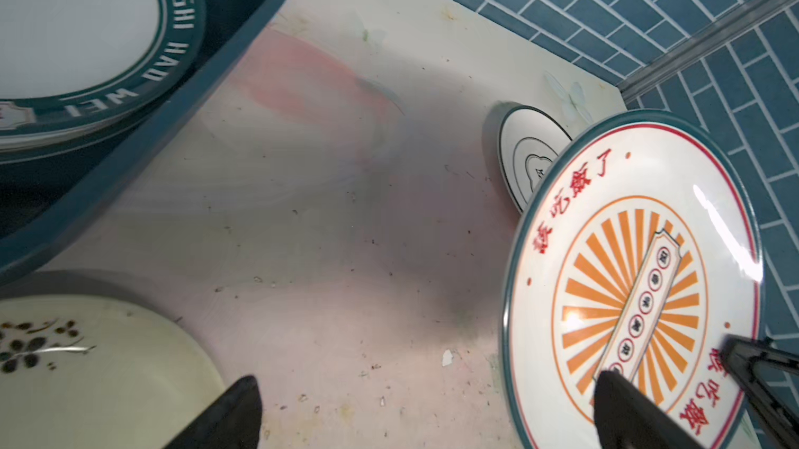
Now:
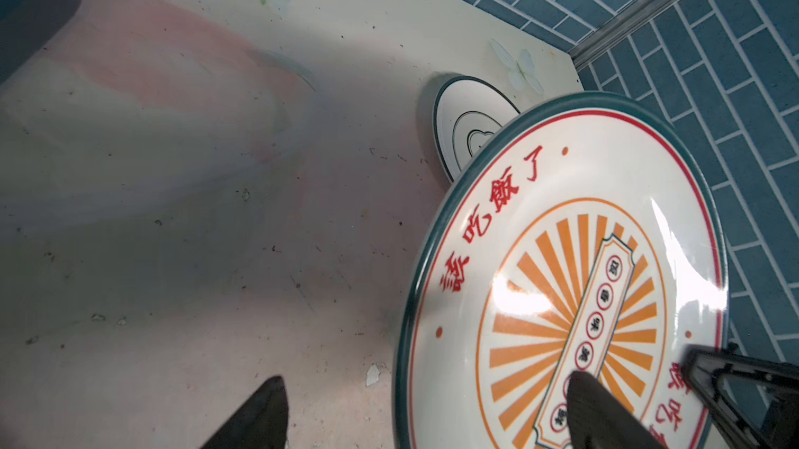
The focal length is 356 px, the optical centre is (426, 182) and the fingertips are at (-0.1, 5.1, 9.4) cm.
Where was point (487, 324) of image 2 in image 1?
[562, 284]
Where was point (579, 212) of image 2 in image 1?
[636, 206]
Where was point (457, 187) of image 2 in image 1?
[550, 174]
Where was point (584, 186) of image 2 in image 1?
[642, 185]
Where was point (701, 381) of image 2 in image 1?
[738, 366]
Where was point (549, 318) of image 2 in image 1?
[609, 289]
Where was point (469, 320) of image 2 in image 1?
[549, 278]
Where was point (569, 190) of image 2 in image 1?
[630, 187]
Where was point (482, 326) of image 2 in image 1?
[558, 285]
